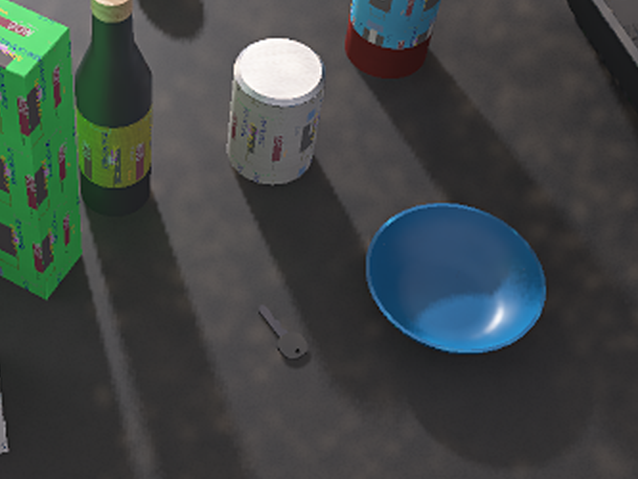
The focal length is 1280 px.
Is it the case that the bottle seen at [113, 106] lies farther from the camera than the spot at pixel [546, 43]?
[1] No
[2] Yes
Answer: 1
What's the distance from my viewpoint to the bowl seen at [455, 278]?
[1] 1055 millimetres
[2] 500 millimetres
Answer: 1
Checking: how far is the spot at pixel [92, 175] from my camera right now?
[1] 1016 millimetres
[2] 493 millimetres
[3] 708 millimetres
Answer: 1
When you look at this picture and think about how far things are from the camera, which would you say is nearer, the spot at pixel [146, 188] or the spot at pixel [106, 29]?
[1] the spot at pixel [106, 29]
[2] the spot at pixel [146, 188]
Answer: 1
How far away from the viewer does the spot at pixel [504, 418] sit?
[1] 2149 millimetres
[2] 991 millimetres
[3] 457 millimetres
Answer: 2
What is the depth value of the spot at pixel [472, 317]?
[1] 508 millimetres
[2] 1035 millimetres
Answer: 2
